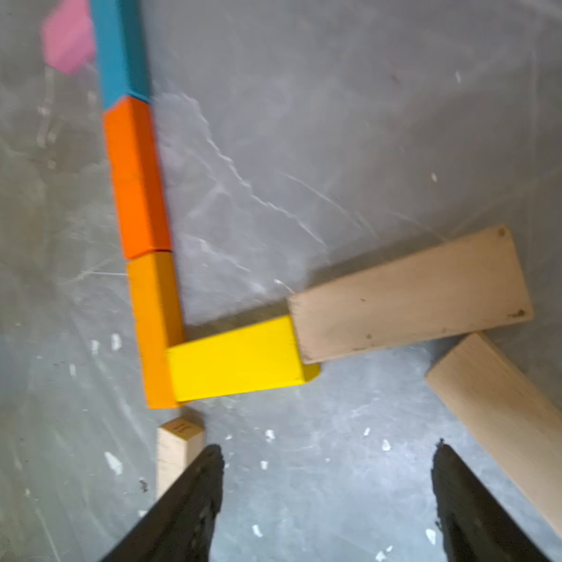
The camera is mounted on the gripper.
Q1. Does the orange block near <128, 133> lie left or right of the jaws? Answer in a sentence.
A1. The answer is left.

Q2. which way to nudge the arm for the yellow block near <247, 359>, left or right
Tell me briefly.
A2. The yellow block near <247, 359>? left.

Q3. How much left-right adjustment before the fingers are lined up with the blue block near <115, 20> in centimetres? Tell me briefly.
A3. Best guess: 12.5 cm to the left.

Q4. In gripper-forward terms, how far away is the blue block near <115, 20> from the tips in centimetres? Tell me briefly.
A4. 17.2 cm or so.

